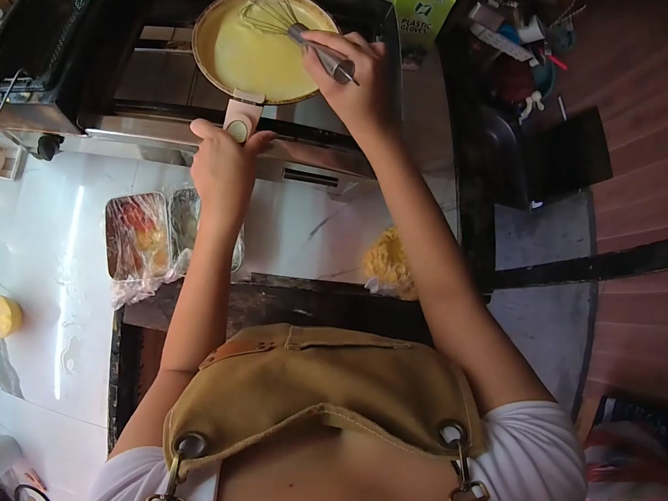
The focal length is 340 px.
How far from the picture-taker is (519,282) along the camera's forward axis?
1.268 meters

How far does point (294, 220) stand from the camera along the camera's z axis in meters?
0.559

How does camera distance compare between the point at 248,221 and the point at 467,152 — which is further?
the point at 467,152

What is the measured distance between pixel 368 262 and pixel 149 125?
1.272 feet

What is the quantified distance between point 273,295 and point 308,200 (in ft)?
0.548

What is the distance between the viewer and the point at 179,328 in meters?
0.338

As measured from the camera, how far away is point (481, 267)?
638 millimetres

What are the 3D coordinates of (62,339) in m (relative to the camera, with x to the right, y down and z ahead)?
(-0.459, 0.172, 0.444)

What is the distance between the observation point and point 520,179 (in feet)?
3.996

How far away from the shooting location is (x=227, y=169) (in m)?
0.331

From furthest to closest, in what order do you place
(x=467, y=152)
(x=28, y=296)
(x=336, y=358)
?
1. (x=467, y=152)
2. (x=28, y=296)
3. (x=336, y=358)

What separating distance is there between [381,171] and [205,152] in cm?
19.0

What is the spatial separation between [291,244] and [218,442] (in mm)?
387

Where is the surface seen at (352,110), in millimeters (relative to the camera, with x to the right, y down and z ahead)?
(23, -136, 318)

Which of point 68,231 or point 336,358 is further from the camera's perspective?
point 68,231

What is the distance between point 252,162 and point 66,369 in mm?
492

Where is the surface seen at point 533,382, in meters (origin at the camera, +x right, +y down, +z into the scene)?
(0.184, 0.115, 0.249)

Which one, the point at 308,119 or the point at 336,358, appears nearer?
the point at 336,358

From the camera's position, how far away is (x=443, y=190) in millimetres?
643

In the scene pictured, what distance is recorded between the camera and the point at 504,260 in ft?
4.050

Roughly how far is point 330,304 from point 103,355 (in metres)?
0.396

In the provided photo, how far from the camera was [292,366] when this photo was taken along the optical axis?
0.815 ft

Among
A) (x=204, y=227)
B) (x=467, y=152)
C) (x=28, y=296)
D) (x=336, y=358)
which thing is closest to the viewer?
(x=336, y=358)
